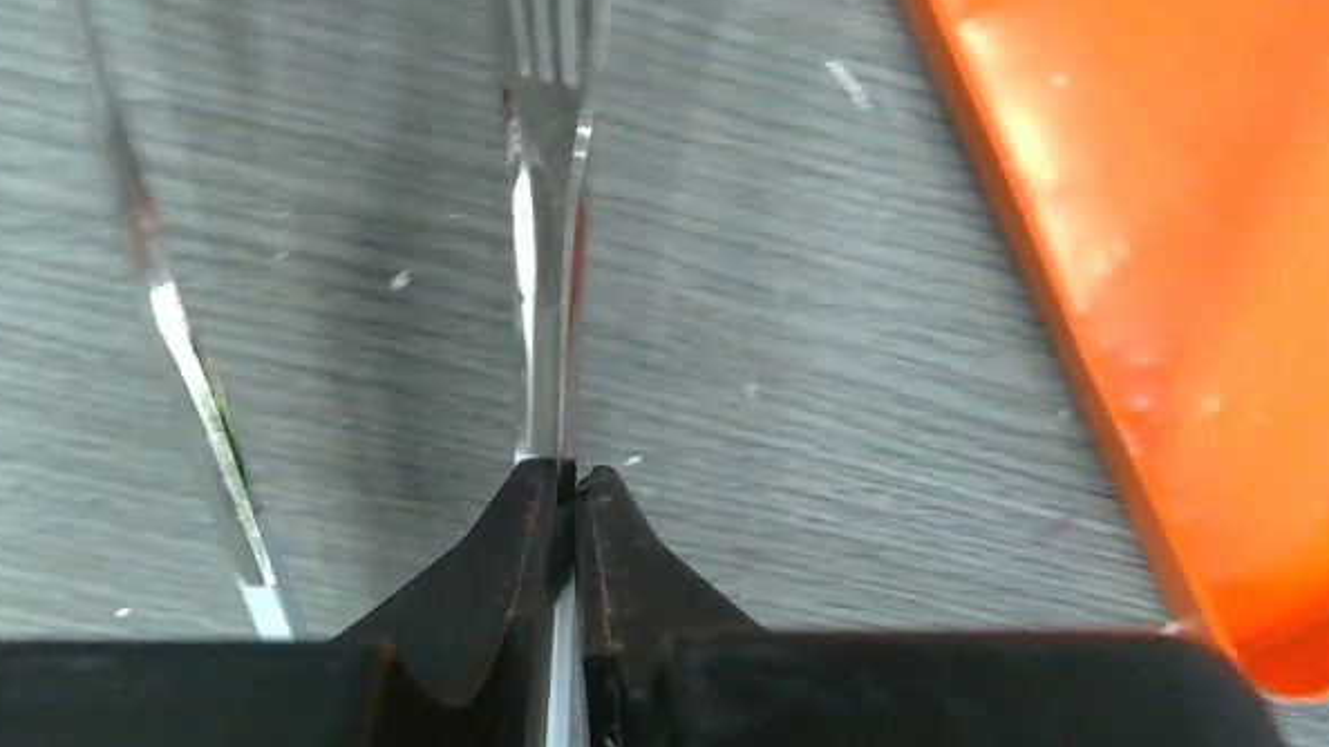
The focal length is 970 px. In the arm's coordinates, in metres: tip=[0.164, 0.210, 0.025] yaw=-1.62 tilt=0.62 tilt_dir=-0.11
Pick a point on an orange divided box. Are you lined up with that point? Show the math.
Orange divided box: at (1222, 1)
Where the gripper would land, going straight down: (558, 453)
Offset right in the picture ≈ 0.103 m
Offset up in the picture ≈ 0.073 m
Picture right, in the arm's axes = (cos(yaw), sin(yaw)) = (cos(-1.62), sin(-1.62)) = (-0.049, -0.999)
Picture up, in the arm's axes = (-sin(yaw), cos(yaw)) = (0.999, -0.049)
Move = offset right * picture right + offset up * picture up = 0.103 * (-0.049, -0.999) + 0.073 * (0.999, -0.049) = (0.068, -0.106) m
Goal = tip + move = (0.164, 0.210) + (0.068, -0.106) = (0.232, 0.104) m
Distance to move = sqrt(0.068^2 + (-0.106)^2) = 0.126 m
Lined up (within 0.02 m)? 0.126 >= 0.02, so no
